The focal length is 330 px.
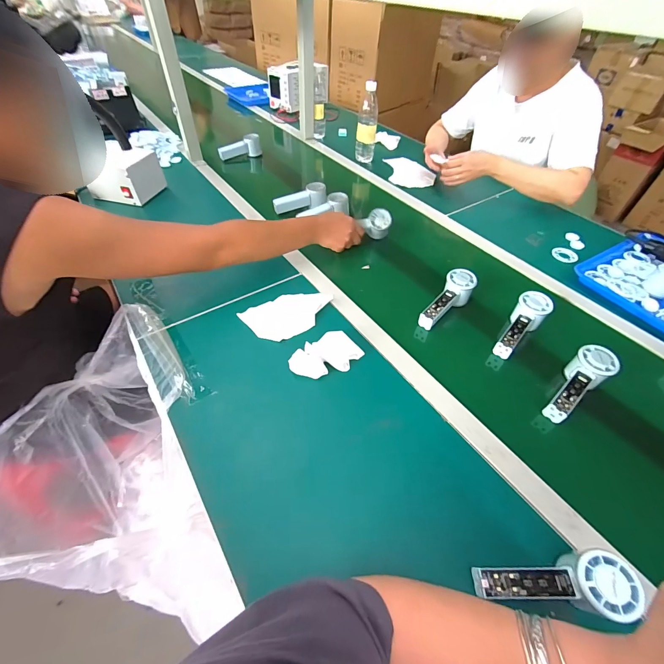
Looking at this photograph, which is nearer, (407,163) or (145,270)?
(145,270)

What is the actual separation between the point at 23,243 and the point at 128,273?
15.1 centimetres

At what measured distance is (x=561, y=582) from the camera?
0.348 m

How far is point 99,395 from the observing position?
0.699 m

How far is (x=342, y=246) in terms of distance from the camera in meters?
0.769

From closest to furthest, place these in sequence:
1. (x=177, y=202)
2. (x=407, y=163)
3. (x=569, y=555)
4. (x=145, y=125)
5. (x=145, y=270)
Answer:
(x=569, y=555), (x=145, y=270), (x=177, y=202), (x=407, y=163), (x=145, y=125)

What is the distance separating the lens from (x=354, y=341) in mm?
608

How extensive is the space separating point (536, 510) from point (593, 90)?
1071mm

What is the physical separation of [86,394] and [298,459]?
51.0cm

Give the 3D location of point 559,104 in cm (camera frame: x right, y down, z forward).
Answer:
(63.9, -63.8, 92.3)

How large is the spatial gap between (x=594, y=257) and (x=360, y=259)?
60.8 centimetres

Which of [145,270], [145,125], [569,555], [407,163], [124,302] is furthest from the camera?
[145,125]

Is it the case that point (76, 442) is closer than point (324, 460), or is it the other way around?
point (324, 460)

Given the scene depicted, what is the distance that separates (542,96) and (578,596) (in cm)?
119.5

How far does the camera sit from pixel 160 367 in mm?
552

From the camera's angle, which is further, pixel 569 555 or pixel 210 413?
pixel 210 413

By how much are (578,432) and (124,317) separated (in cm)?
87.3

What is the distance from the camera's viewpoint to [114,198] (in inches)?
35.82

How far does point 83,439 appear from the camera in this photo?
677 mm

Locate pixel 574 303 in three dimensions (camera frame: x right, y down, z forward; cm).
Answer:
(53.3, -6.2, 72.2)

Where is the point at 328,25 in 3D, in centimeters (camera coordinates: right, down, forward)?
(-1.9, -186.2, 199.5)

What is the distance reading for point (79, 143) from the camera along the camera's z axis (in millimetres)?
781

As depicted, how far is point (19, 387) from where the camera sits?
1.825 feet
